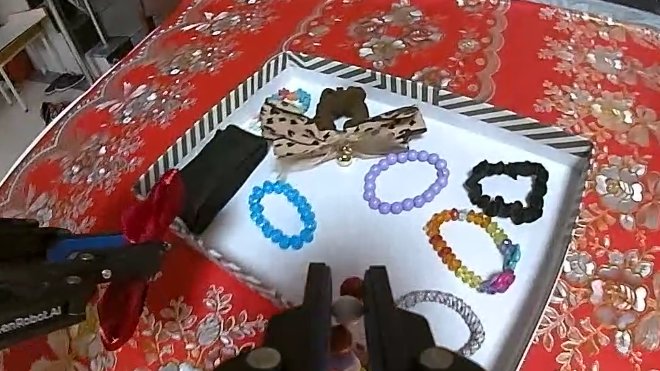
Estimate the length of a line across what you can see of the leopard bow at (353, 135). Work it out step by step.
Actual span: about 13.6 cm
Edges: (262, 133), (414, 137)
Apparent span = sqrt((414 - 262)^2 + (137 - 133)^2) = 152 px
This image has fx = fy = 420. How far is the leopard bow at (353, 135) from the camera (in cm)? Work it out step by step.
Distance = focal length * actual span / apparent span = 420 * 13.6 / 152 = 37.6 cm
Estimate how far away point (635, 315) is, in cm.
23.0
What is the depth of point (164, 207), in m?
0.22
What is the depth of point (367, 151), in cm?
36.6
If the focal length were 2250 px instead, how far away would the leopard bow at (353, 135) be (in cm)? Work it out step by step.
Distance = focal length * actual span / apparent span = 2250 * 13.6 / 152 = 201.3 cm
